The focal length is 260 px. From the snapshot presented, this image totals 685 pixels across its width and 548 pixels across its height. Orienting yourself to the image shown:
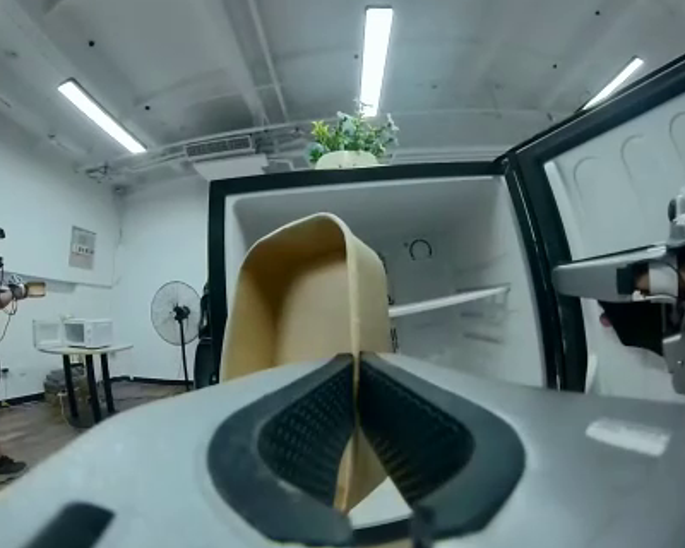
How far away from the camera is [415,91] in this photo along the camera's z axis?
2895mm

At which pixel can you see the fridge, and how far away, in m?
(461, 254), 0.456 m

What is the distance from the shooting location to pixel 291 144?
2932 mm

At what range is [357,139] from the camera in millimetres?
406

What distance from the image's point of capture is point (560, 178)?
0.231 metres

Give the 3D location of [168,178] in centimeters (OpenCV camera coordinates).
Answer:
(-268.0, -137.5, 333.5)

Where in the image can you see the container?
[303,295]

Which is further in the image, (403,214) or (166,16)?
(166,16)

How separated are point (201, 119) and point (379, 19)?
257.5cm

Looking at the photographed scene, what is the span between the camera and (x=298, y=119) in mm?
3149

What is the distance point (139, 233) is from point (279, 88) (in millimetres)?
2927

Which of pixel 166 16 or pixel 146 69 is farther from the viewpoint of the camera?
pixel 146 69

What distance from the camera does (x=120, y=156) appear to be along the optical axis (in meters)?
2.587

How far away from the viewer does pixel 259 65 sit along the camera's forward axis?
2.121 metres

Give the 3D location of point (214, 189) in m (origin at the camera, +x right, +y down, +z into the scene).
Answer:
(-0.154, -0.098, 0.280)

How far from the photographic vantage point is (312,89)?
2642 millimetres

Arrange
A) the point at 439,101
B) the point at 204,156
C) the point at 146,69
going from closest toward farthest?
1. the point at 146,69
2. the point at 204,156
3. the point at 439,101

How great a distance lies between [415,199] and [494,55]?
3676 millimetres

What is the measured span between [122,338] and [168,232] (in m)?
1.725
